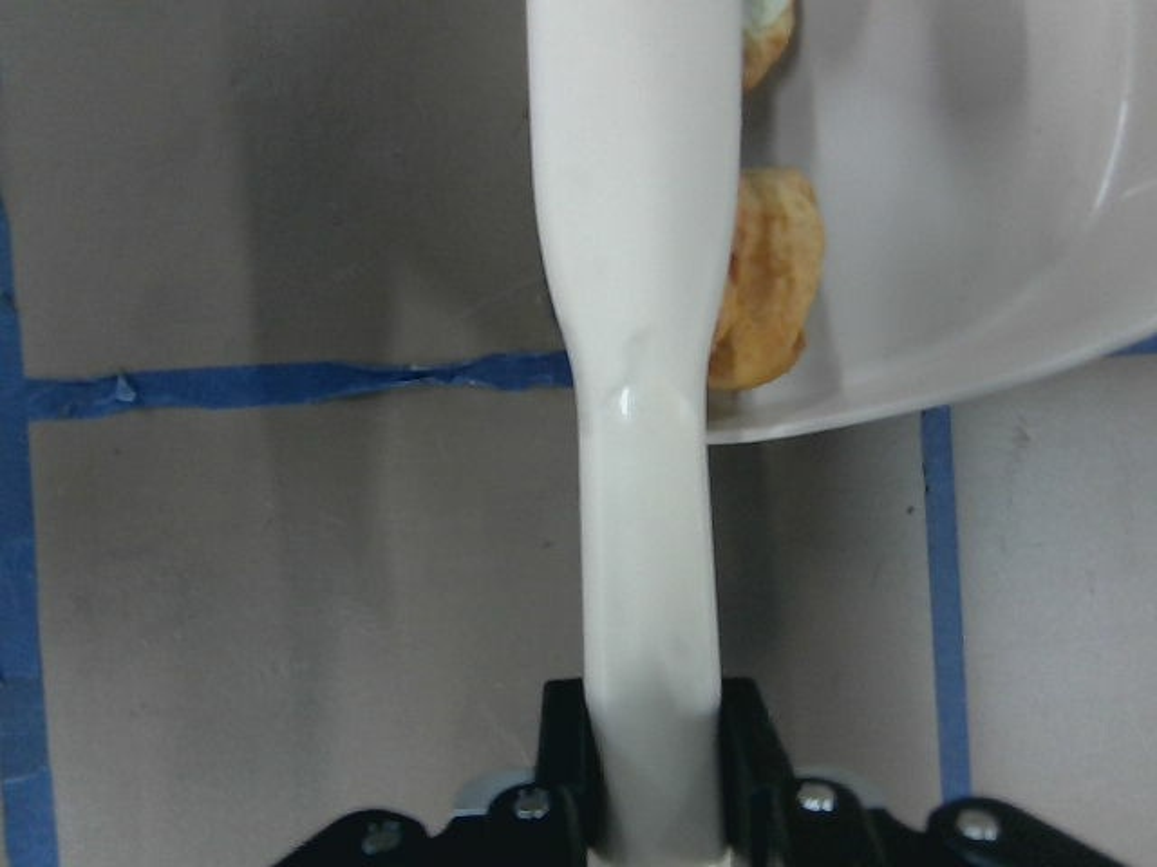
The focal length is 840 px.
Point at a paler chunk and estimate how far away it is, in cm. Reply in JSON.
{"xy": [772, 33], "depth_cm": 20.8}
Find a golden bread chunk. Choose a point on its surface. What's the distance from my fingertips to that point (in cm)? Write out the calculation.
Where the fingertips would meet: pixel (648, 737), depth ~ 16.0 cm
Golden bread chunk: pixel (763, 273), depth ~ 20.1 cm
Forward = object depth - fingertip depth = 20.1 - 16.0 = 4.1 cm
Right of the fingertips ~ 3.1 cm
Down from the fingertips ~ -9.7 cm
Distance = sqrt(forward**2 + right**2 + down**2) = sqrt(4.1**2 + 3.1**2 + (-9.7)**2) = 11.0 cm
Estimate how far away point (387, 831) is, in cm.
10.5
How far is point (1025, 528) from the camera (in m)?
0.249
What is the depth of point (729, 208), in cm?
15.6
